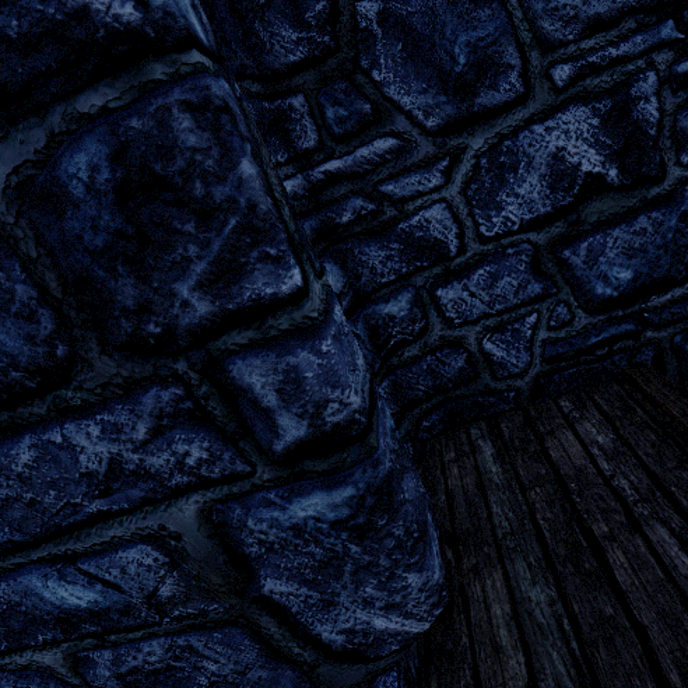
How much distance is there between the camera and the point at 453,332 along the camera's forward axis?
2.86m

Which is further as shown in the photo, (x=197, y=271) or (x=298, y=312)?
(x=298, y=312)

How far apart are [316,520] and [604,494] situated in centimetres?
138

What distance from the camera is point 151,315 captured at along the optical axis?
4.12ft

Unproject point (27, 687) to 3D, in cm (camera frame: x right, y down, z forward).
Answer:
(-126, 137, 194)

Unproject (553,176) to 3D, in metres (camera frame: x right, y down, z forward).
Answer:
(1.20, -0.95, 2.44)

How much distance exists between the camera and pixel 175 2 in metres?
1.07

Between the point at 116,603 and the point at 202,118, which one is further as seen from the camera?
the point at 116,603

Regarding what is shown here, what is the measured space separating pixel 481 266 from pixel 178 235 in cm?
199

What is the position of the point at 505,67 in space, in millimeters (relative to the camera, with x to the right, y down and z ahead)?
(864, -1470, 2271)

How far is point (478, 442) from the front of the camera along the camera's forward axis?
2674 mm

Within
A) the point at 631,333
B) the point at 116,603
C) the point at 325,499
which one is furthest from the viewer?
the point at 631,333

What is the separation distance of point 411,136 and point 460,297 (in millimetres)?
992

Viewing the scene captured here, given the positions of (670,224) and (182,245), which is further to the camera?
(670,224)

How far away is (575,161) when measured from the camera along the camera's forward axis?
240 centimetres

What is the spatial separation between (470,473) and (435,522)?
62cm

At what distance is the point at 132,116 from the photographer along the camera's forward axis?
3.52 feet

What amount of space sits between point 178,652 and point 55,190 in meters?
1.66

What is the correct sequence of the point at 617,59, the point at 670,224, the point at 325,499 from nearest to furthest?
the point at 325,499
the point at 617,59
the point at 670,224

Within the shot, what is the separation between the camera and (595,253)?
2.57 meters

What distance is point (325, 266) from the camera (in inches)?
98.9

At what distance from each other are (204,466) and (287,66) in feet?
6.81

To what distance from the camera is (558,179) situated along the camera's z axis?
2.44 m
